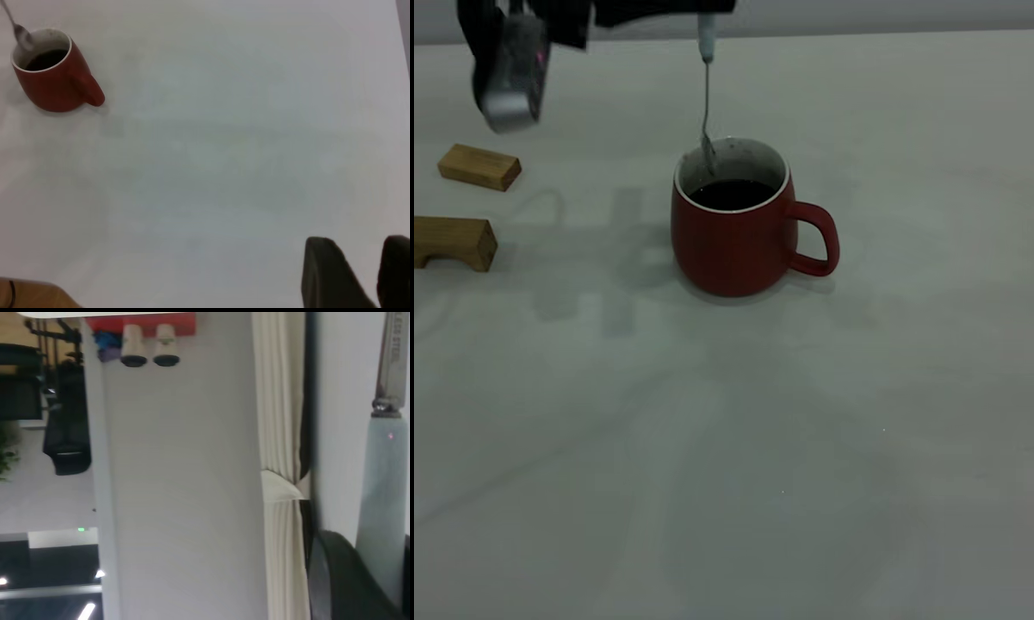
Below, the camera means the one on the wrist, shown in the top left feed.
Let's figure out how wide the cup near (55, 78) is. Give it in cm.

roughly 9.3 cm

